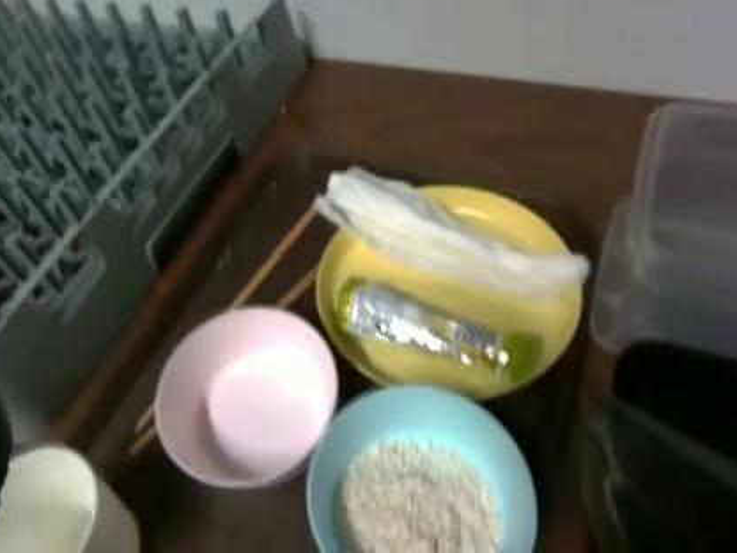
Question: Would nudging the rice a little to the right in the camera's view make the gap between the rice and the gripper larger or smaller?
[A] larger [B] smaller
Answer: A

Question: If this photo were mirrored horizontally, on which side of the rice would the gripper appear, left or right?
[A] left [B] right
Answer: B

